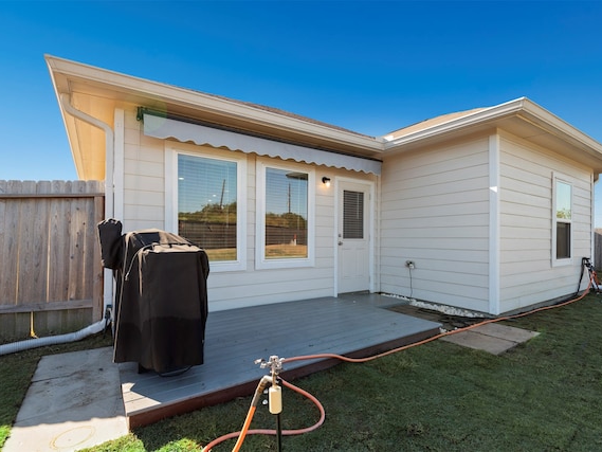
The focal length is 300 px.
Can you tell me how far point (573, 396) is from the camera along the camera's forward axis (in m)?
2.05

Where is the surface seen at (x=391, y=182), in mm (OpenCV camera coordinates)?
(1730, -823, 5526)

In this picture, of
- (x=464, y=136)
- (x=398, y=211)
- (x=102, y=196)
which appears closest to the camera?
(x=102, y=196)

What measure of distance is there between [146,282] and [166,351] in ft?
1.53

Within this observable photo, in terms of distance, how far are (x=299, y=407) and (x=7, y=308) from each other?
3345 mm

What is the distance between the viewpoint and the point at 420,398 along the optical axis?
205cm

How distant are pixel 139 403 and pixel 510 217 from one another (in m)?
4.93

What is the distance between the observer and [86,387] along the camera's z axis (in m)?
2.31

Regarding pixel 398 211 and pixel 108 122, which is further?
pixel 398 211

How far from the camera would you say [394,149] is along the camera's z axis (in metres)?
5.10

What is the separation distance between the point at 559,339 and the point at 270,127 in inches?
170

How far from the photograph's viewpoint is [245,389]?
2.11 meters

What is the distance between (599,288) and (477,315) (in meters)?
4.18

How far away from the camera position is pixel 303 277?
4.78m

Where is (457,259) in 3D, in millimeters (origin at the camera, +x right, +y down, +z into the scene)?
(2433, 521, 4493)

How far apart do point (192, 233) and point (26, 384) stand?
201cm

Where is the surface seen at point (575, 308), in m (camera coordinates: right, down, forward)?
(4.50, 1.35, 4.69)

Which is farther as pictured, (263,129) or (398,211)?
(398,211)

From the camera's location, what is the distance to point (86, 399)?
216 cm

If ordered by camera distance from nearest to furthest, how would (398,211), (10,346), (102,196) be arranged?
(10,346)
(102,196)
(398,211)

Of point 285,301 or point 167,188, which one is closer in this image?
point 167,188

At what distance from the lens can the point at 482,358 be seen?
2724 mm

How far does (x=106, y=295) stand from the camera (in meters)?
3.45
